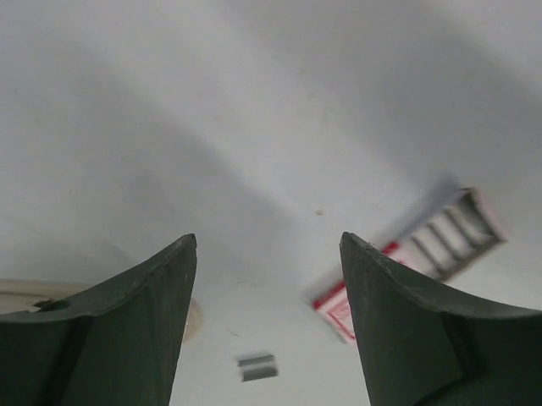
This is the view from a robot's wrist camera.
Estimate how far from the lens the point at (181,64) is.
About 198 mm from the camera.

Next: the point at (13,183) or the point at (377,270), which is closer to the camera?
That would be the point at (377,270).

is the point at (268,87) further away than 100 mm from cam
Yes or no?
yes

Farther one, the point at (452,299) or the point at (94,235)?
I'd go with the point at (94,235).

